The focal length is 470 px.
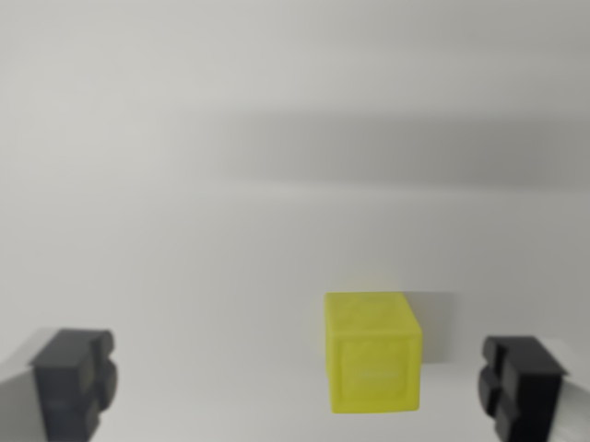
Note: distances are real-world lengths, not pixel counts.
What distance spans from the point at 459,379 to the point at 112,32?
1.073 feet

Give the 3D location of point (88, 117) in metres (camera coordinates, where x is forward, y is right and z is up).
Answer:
(0.288, -0.131, 0.064)

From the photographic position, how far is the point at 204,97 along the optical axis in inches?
11.23

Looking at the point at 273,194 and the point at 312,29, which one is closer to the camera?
the point at 312,29

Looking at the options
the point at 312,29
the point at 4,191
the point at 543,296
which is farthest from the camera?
the point at 543,296

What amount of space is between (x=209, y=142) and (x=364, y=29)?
0.115m

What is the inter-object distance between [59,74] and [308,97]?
14.9 centimetres

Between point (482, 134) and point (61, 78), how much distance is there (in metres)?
0.259

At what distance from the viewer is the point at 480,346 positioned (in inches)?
13.21

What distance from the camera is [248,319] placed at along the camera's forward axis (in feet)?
1.073

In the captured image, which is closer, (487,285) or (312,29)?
(312,29)

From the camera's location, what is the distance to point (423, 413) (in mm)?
351

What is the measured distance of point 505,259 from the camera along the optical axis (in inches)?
12.51

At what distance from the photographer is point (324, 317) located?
31.5 cm

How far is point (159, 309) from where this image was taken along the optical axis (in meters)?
0.324

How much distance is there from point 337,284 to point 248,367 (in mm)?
90

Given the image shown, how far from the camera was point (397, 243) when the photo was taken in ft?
1.028

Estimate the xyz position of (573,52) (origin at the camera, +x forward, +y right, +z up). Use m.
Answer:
(0.282, 0.163, 0.102)

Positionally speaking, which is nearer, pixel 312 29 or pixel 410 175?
pixel 312 29

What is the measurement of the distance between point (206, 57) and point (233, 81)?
0.80 inches

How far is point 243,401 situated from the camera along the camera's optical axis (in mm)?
345

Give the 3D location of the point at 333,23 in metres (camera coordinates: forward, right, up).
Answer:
(0.275, 0.018, 0.117)

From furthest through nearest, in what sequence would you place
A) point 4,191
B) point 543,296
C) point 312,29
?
1. point 543,296
2. point 4,191
3. point 312,29
